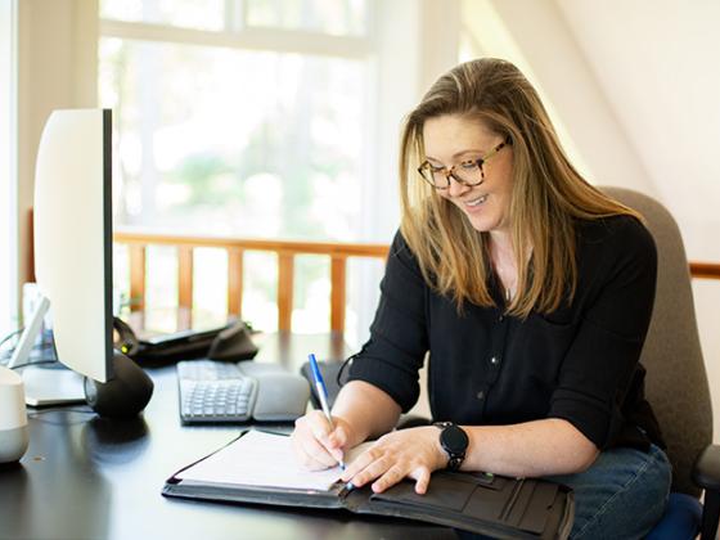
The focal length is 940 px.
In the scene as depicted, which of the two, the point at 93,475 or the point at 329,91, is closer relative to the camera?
the point at 93,475

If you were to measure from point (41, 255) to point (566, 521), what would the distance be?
2.93 feet

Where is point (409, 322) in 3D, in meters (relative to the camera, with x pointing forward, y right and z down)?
(1.54, 0.08, 0.09)

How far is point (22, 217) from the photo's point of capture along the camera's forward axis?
255 cm

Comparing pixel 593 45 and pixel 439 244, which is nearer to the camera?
pixel 439 244

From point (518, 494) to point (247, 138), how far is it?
3.51 meters

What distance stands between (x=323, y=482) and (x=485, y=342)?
1.51 feet

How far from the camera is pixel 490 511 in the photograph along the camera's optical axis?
3.36 feet

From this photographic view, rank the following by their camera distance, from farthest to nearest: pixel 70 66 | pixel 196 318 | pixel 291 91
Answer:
1. pixel 291 91
2. pixel 70 66
3. pixel 196 318

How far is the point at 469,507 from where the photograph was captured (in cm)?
104

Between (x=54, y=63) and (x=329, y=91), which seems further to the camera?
(x=329, y=91)

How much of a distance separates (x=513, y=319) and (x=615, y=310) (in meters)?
0.16

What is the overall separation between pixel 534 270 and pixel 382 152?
2.99 meters

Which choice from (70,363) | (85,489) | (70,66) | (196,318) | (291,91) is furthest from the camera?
(291,91)

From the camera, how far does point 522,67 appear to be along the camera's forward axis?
4.58 m

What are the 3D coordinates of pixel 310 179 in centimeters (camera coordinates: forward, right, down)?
(453, -24, -44)

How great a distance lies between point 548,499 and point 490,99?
0.60 m

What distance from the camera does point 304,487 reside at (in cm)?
109

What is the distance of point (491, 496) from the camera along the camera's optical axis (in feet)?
3.54

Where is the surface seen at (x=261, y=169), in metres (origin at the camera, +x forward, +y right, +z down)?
(4.47, -0.47, -0.48)

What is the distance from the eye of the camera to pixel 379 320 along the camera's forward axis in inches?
61.5

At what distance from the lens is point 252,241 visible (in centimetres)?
318

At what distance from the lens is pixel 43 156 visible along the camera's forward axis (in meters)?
1.44
